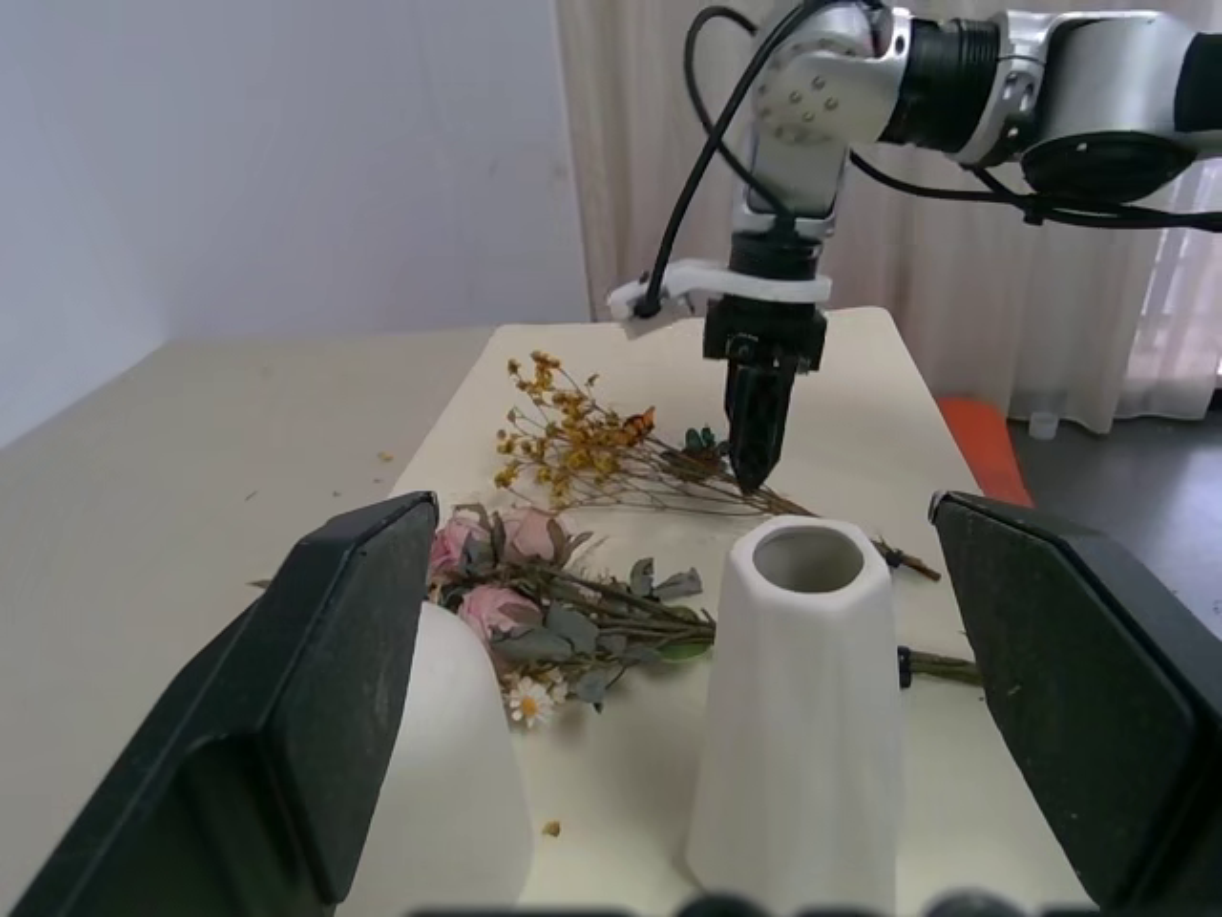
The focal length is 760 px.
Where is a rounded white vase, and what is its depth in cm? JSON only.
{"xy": [799, 788], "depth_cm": 21.2}
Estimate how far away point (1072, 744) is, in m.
0.070
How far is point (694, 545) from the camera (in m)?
0.436
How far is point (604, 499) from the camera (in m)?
0.485
